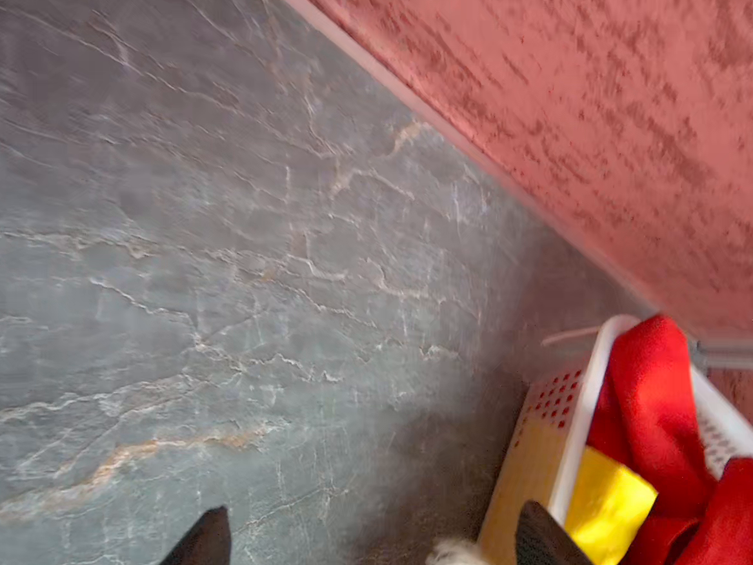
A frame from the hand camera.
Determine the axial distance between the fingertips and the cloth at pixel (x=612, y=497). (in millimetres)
129

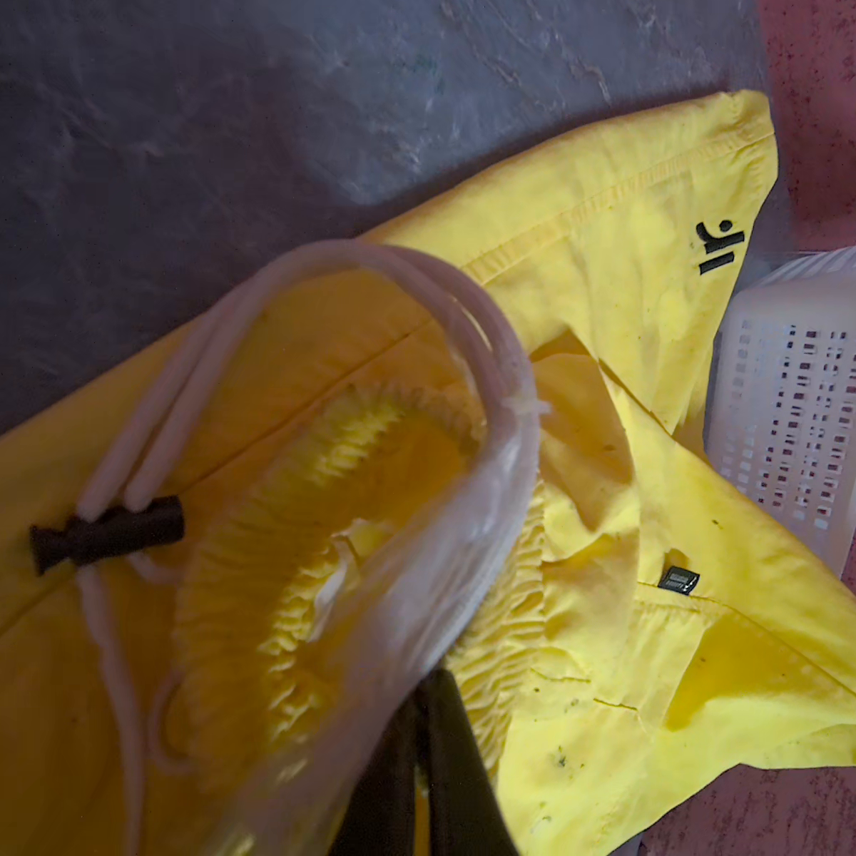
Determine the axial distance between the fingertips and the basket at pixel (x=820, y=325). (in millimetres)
248

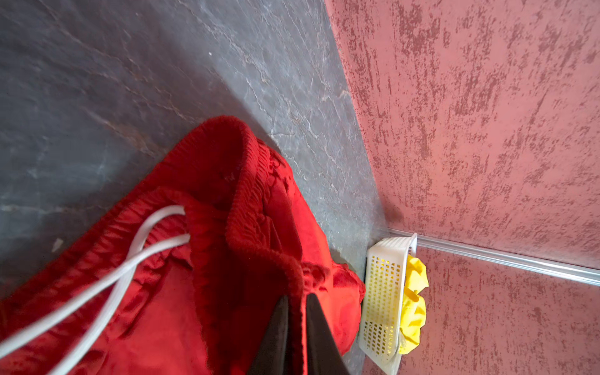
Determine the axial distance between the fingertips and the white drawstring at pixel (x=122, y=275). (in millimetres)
23

